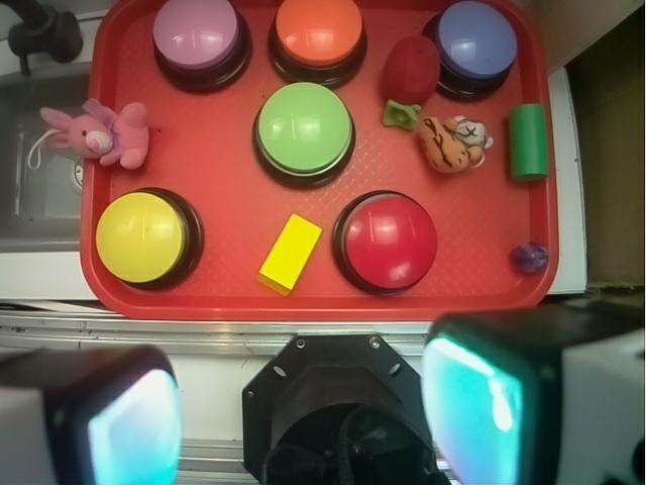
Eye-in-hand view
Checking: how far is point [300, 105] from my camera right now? Its depth is about 26.1 centimetres.
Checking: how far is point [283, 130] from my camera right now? Its depth is about 26.1 centimetres.
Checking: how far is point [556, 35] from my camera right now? Its depth is about 26.7 centimetres.
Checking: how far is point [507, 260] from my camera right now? Its depth is about 29.3 centimetres.
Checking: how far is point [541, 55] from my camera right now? Its depth is about 28.5 centimetres.
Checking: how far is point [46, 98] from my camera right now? Its depth is about 29.4 centimetres.
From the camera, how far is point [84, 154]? I'd say 26.3 centimetres.
